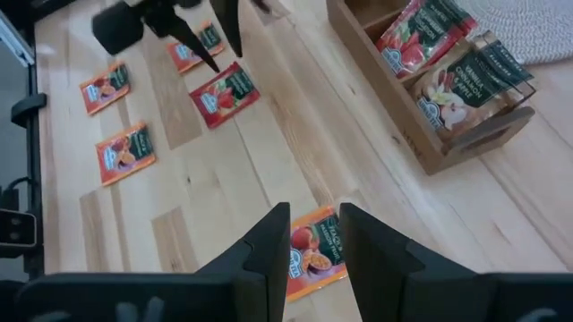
Q1. Ranking point [406, 240] and point [159, 16] by distance from the camera, which comes out farther? Use a full sentence.
A1. Ranking point [406, 240] and point [159, 16] by depth, the farther comes out as point [159, 16].

Q2. Please report how much more distance separates the camera from point [122, 259] than from point [228, 253]. Use a full sentence.
A2. Seen from the camera, point [122, 259] lies further off than point [228, 253] by about 24.9 cm.

Q3. How far away from the viewer does point [318, 175] sit? Use a full sentence.
A3. As far as I can tell, point [318, 175] is 30.2 cm from the camera.

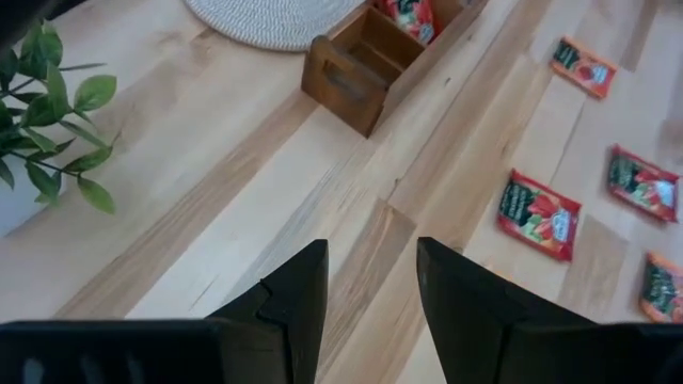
Q4. Ranking point [147, 205] and point [200, 51] by distance from the camera, which comes out farther? Use a full sentence.
A4. Ranking point [147, 205] and point [200, 51] by depth, the farther comes out as point [200, 51].

Q5. Please report how much more distance separates the camera from point [267, 45] than from point [74, 128]. Use a full sentence.
A5. Seen from the camera, point [267, 45] lies further off than point [74, 128] by about 13.7 cm.

Q6. How far away from the viewer does point [474, 146] sit? Use a full sentence.
A6. As far as I can tell, point [474, 146] is 33.2 cm from the camera.

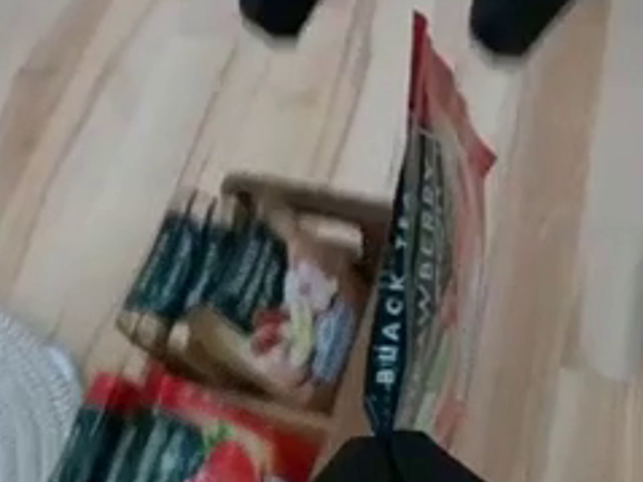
Q7. Ranking point [450, 262] and point [593, 297] by distance from the camera, which comes out farther? Use a full sentence.
A7. Ranking point [450, 262] and point [593, 297] by depth, the farther comes out as point [593, 297].

Q8. Please report how much more distance separates the camera from point [351, 181] than from point [270, 294]. Use a full sentence.
A8. Seen from the camera, point [351, 181] lies further off than point [270, 294] by about 10.3 cm.

Q9. How far away from the viewer does point [550, 426] sit? Use a full sentence.
A9. As far as I can tell, point [550, 426] is 33.1 cm from the camera.

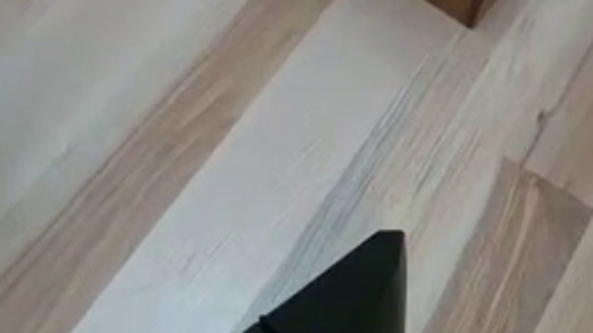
Q10. How far away from the viewer does point [304, 276] sit? Use a full sentence.
A10. As far as I can tell, point [304, 276] is 26.4 cm from the camera.

